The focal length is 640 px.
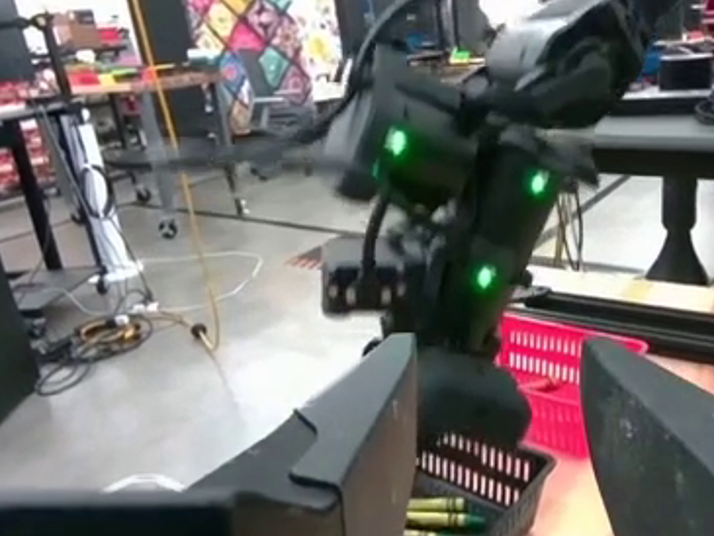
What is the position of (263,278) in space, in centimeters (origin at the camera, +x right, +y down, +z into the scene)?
(-48.2, 5.4, 345.4)

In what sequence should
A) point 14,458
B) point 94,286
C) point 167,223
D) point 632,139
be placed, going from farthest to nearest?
point 167,223
point 94,286
point 14,458
point 632,139

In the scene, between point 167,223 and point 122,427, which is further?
point 167,223

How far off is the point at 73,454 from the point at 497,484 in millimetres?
2040

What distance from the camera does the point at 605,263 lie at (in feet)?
9.61

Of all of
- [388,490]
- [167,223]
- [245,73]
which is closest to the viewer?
[388,490]

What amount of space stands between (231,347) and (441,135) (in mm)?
2527

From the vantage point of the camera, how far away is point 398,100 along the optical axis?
1.007ft

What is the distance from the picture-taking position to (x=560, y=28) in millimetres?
312

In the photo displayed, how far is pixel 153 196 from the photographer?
494.4 cm

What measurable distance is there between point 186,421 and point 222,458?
29.6 centimetres

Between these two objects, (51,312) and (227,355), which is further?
(51,312)

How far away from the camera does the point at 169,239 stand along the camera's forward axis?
4.29 m

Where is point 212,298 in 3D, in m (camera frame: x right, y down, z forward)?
(-0.696, 0.146, 3.243)

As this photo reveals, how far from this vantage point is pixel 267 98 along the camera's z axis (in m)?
5.48

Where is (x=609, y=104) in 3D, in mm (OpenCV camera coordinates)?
(134, -87, 321)

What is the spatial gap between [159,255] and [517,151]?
3.90 meters

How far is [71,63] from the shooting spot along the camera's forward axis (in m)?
4.04

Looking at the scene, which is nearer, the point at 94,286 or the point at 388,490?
the point at 388,490

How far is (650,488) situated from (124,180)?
5.51 meters

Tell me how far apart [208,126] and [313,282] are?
2.20 meters

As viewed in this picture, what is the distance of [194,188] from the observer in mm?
5459

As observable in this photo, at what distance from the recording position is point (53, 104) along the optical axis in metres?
3.13
